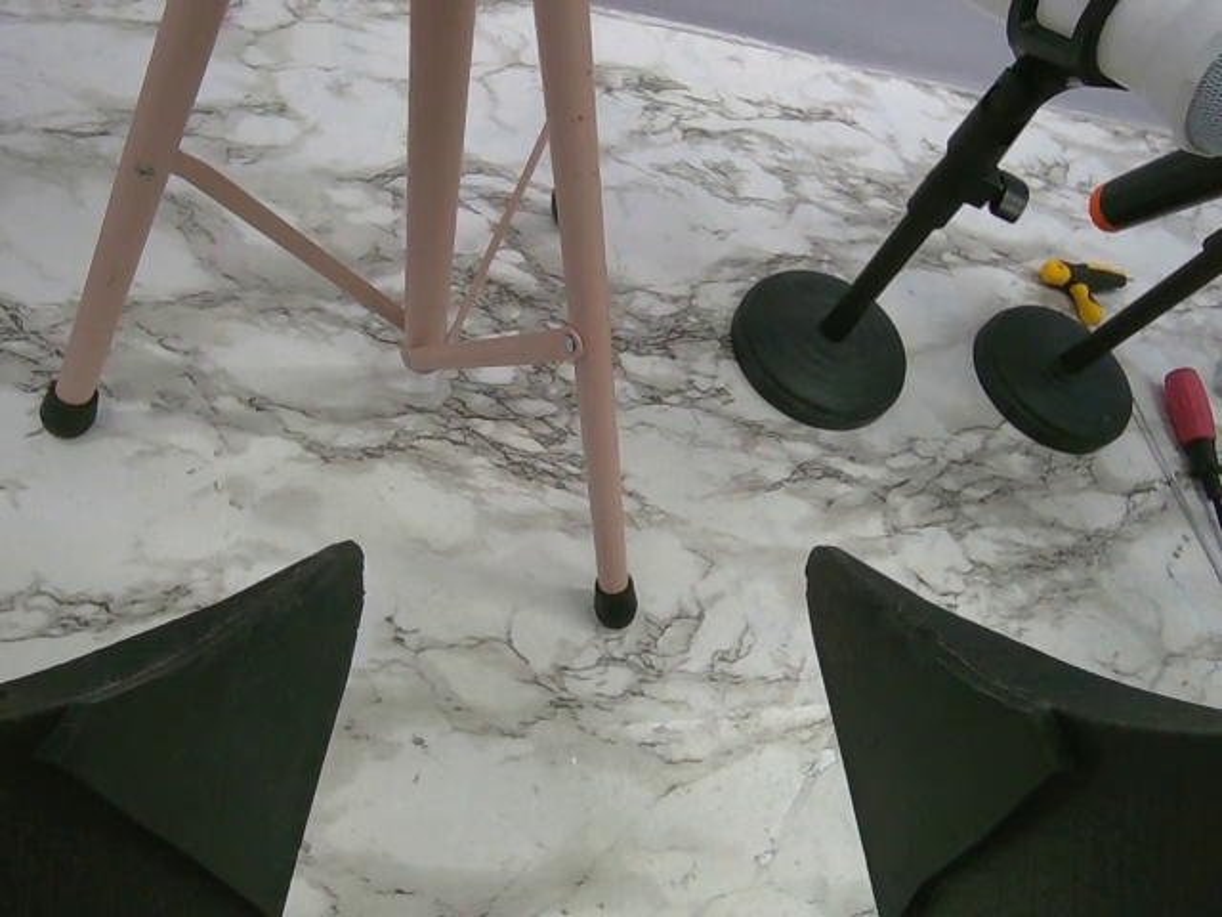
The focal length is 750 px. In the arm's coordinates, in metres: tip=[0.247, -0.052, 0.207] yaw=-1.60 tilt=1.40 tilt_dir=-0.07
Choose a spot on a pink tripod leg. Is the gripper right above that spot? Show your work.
Pink tripod leg: at (188, 29)
Spot straight below the gripper: (489, 741)
Offset right in the image ≈ -0.112 m
Offset up in the image ≈ 0.144 m
Image right, in the arm's axes = (cos(yaw), sin(yaw)) = (cos(-1.60), sin(-1.60)) = (-0.029, -1.000)
Image up, in the arm's axes = (-sin(yaw), cos(yaw)) = (1.000, -0.029)
Move = offset right × image right + offset up × image up = -0.112 × (-0.029, -1.000) + 0.144 × (1.000, -0.029) = (0.147, 0.108) m
Target = tip + move = (0.247, -0.052) + (0.147, 0.108) = (0.394, 0.056) m
Distance to move = √(0.147² + 0.108²) = 0.182 m
Lined up (within 0.02 m)? 0.182 ≥ 0.02, so no
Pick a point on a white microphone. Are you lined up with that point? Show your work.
White microphone: at (1159, 46)
Spot straight below the gripper: (489, 741)
Offset right in the image ≈ 0.176 m
Offset up in the image ≈ 0.179 m
Image right, in the arm's axes = (cos(yaw), sin(yaw)) = (cos(-1.60), sin(-1.60)) = (-0.029, -1.000)
Image up, in the arm's axes = (-sin(yaw), cos(yaw)) = (1.000, -0.029)
Move = offset right × image right + offset up × image up = 0.176 × (-0.029, -1.000) + 0.179 × (1.000, -0.029) = (0.174, -0.181) m
Target = tip + move = (0.247, -0.052) + (0.174, -0.181) = (0.421, -0.233) m
Distance to move = √(0.174² + (-0.181)²) = 0.251 m
Lined up (within 0.02 m)? 0.251 ≥ 0.02, so no
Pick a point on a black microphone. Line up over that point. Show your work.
Black microphone: at (1177, 182)
Spot straight below the gripper: (489, 741)
Offset right in the image ≈ 0.337 m
Offset up in the image ≈ 0.283 m
Image right, in the arm's axes = (cos(yaw), sin(yaw)) = (cos(-1.60), sin(-1.60)) = (-0.029, -1.000)
Image up, in the arm's axes = (-sin(yaw), cos(yaw)) = (1.000, -0.029)
Move = offset right × image right + offset up × image up = 0.337 × (-0.029, -1.000) + 0.283 × (1.000, -0.029) = (0.273, -0.345) m
Target = tip + move = (0.247, -0.052) + (0.273, -0.345) = (0.520, -0.397) m
Distance to move = √(0.273² + (-0.345)²) = 0.440 m
Already lined up (within 0.02 m)? 0.440 ≥ 0.02, so no
